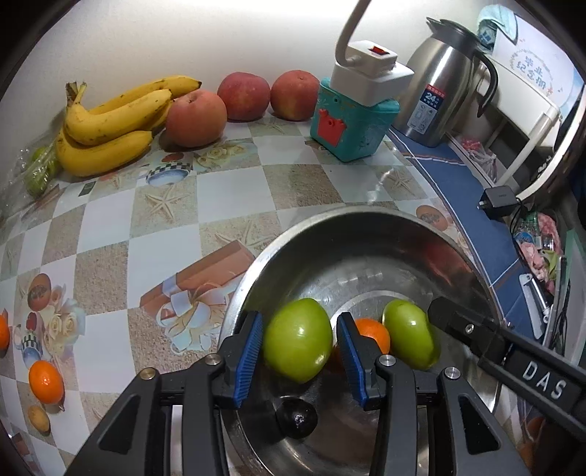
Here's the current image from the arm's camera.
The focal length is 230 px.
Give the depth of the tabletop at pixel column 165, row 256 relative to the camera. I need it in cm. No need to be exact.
15 centimeters
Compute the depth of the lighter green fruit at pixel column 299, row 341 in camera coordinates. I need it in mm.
110 millimeters
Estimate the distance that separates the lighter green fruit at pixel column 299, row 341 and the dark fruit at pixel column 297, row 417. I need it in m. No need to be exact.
0.05 meters
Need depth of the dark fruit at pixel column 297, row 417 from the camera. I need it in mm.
103 millimeters
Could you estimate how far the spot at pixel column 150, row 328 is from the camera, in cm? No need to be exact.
13 centimeters
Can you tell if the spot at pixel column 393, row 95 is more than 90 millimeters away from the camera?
yes
